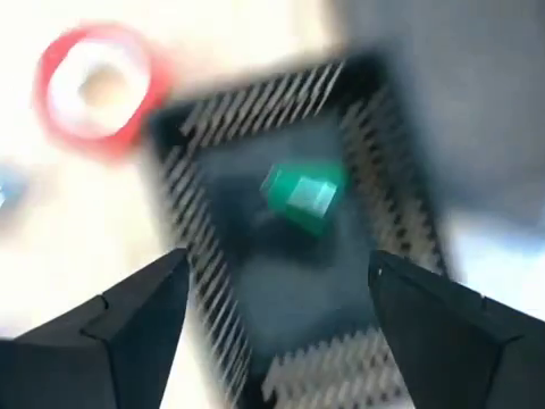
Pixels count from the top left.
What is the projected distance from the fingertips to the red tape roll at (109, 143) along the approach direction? 10.8 cm
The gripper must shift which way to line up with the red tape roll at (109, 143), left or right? left
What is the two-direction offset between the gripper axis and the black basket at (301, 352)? 1.9 cm right, then 9.7 cm down
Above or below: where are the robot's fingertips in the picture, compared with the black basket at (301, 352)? above
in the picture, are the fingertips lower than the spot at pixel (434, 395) no
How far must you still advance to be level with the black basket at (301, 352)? 7.0 cm
